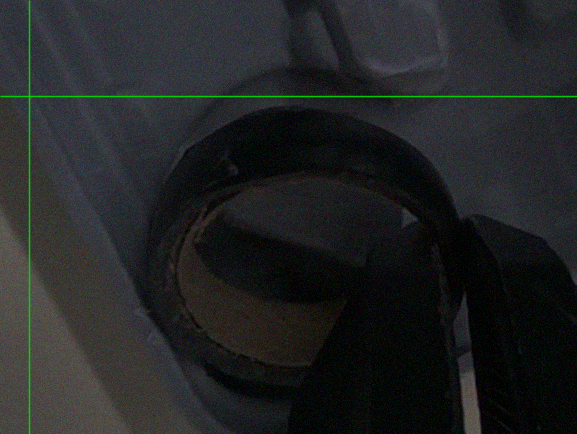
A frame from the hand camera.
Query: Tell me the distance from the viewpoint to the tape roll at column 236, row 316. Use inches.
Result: 4.3
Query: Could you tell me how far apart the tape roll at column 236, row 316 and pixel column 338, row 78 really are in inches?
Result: 1.5
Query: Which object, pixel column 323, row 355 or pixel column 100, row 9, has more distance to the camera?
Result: pixel column 100, row 9
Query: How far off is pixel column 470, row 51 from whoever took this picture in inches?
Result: 4.1
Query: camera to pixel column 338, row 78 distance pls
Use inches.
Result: 4.1
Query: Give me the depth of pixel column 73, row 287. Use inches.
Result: 4.4
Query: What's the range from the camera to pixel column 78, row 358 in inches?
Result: 4.6
